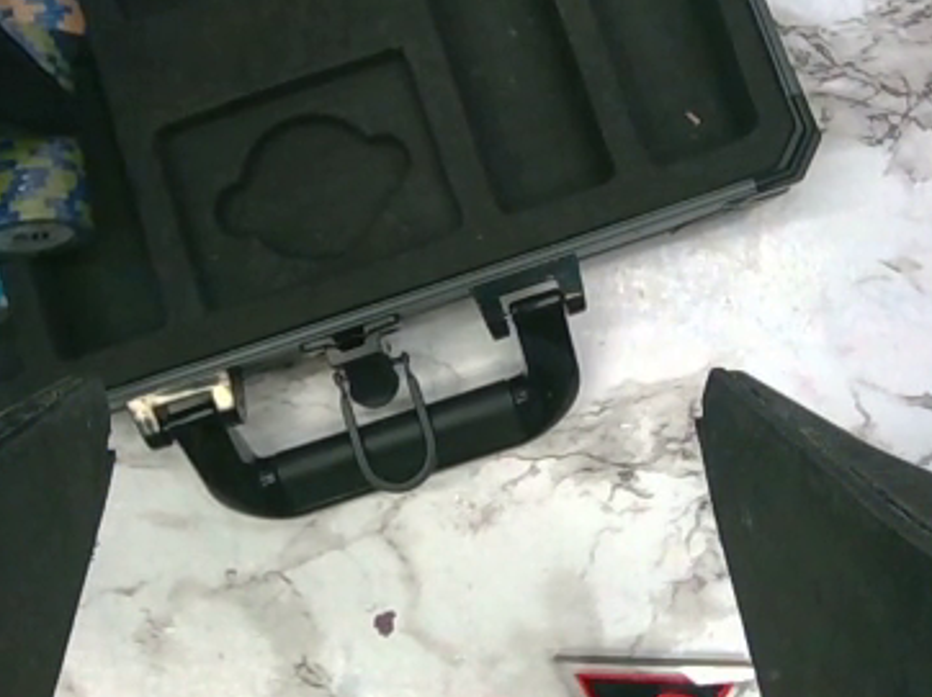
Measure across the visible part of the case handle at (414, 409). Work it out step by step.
True span ≈ 13.7 cm
Edges: (203, 480), (575, 357)
Apparent span = sqrt((575 - 203)^2 + (480 - 357)^2) = 392 px
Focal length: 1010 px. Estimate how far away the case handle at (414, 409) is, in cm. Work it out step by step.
Depth = focal length * true span / apparent span = 1010 * 13.7 / 392 = 35.3 cm
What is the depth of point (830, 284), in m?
0.378
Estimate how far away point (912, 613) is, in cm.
8.2
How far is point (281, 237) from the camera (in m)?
0.357
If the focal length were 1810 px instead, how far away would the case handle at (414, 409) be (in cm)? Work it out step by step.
Depth = focal length * true span / apparent span = 1810 * 13.7 / 392 = 63.3 cm
